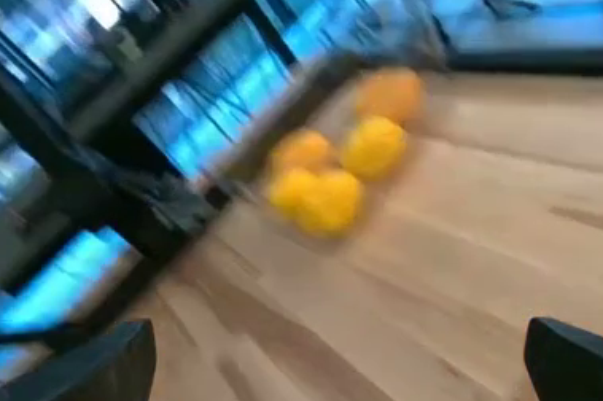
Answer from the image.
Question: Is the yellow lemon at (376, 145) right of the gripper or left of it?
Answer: My answer: right.

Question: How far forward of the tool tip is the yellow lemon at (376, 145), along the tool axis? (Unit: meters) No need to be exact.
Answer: Around 0.41 m to go.

